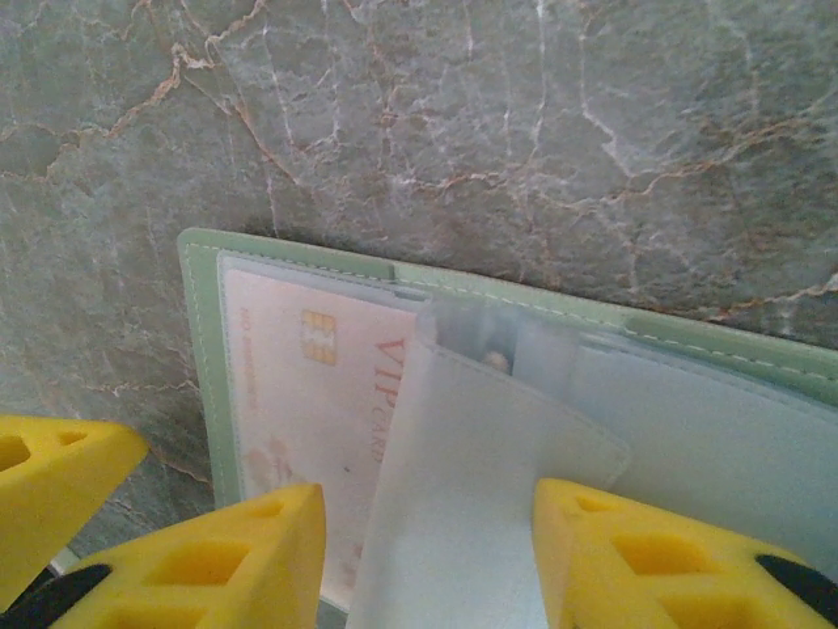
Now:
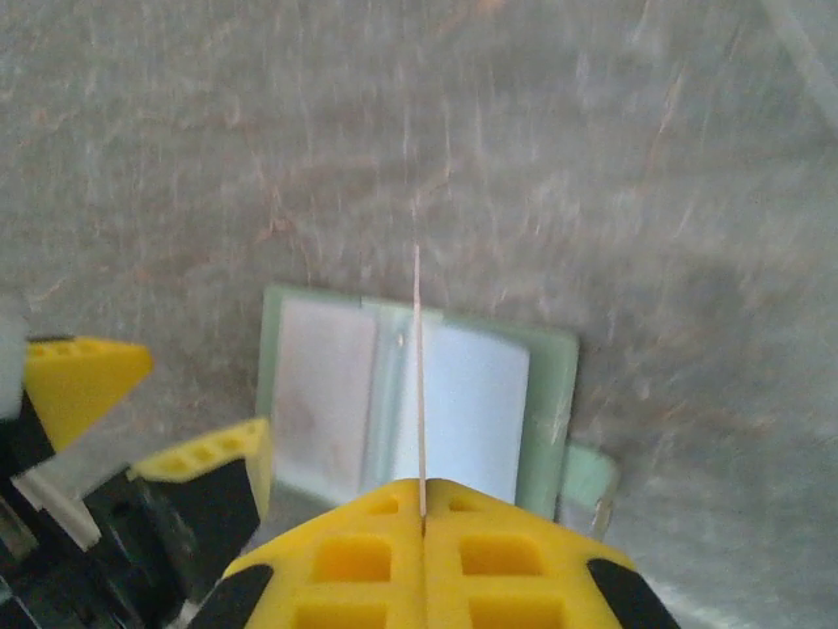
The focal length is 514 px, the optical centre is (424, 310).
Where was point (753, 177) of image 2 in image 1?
out of view
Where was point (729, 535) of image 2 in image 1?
out of view
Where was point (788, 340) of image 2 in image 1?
out of view
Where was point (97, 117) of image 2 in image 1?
out of view
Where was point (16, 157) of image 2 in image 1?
out of view
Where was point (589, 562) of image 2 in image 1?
on the gripper
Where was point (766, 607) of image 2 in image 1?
out of view
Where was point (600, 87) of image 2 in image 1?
out of view
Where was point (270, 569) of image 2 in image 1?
on the gripper
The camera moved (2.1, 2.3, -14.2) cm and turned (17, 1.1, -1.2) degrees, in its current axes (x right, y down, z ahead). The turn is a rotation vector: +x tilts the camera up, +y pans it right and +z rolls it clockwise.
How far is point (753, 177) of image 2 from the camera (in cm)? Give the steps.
Match in image 1: out of view, so can't triangulate
Estimated depth ≈ 16.4 cm
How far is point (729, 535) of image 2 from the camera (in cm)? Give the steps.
Match in image 1: out of view, so can't triangulate
Estimated depth ≈ 17.0 cm
